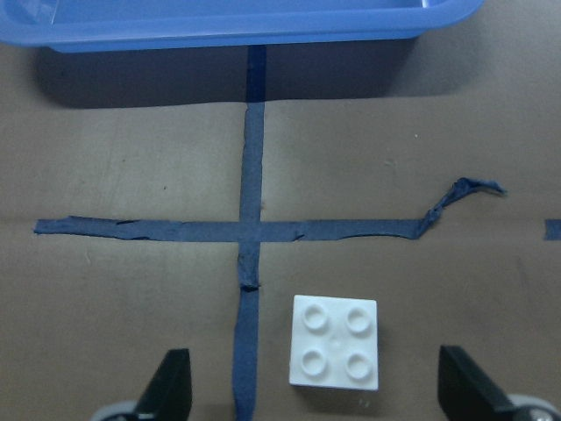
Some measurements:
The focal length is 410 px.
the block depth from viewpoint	15.1 centimeters
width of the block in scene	3.1 centimeters
